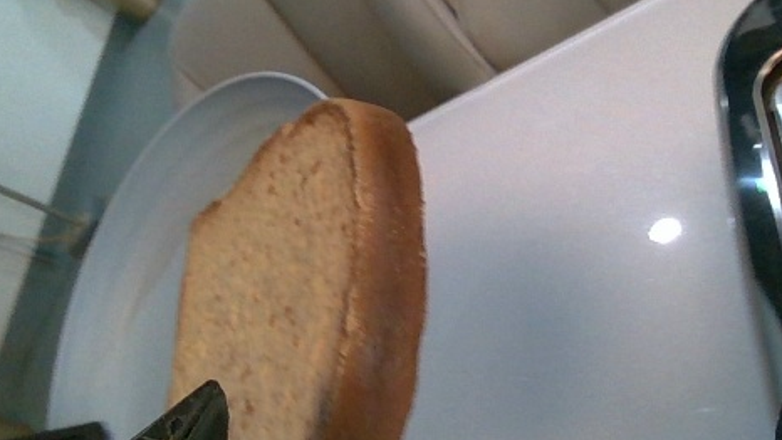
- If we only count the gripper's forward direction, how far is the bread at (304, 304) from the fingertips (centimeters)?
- 6.0 centimeters
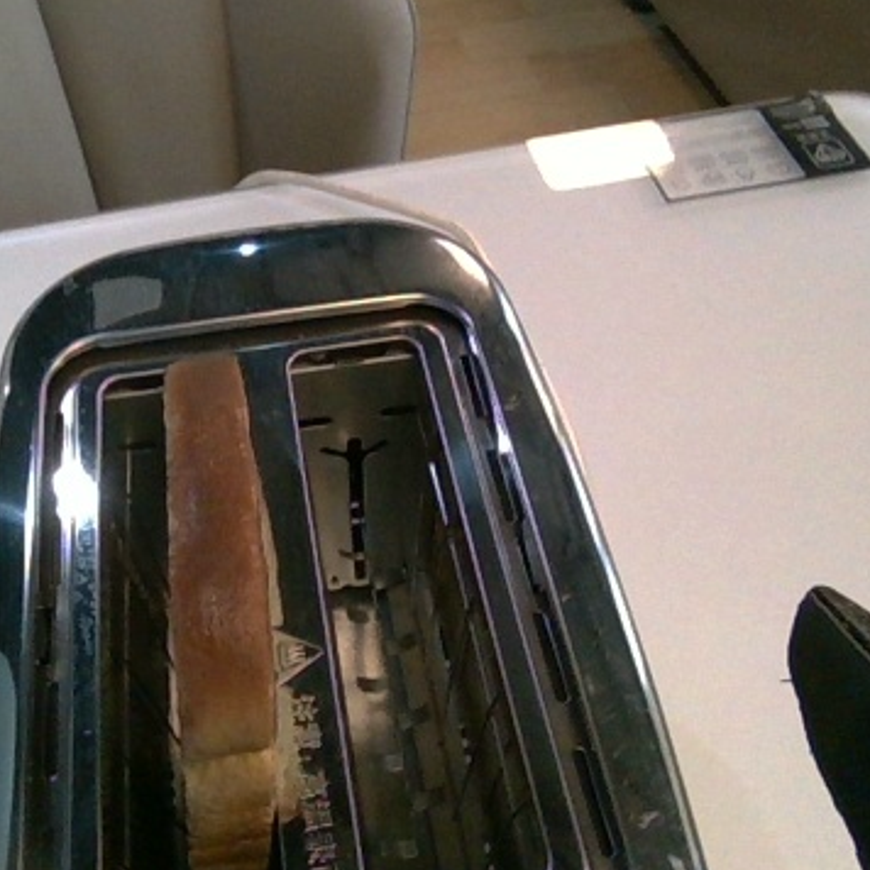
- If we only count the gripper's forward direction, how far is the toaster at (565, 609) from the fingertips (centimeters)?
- 9.1 centimeters
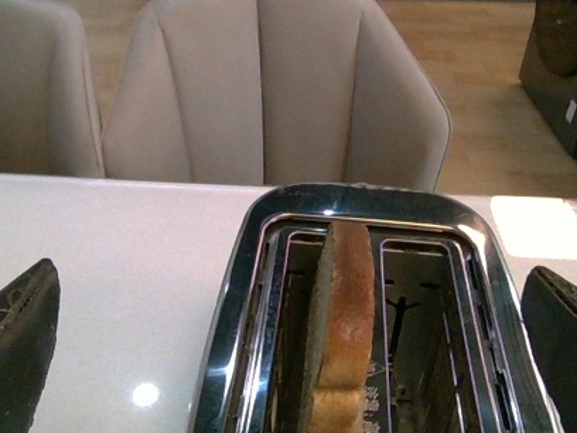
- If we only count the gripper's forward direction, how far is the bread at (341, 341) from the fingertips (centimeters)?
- 7.9 centimeters
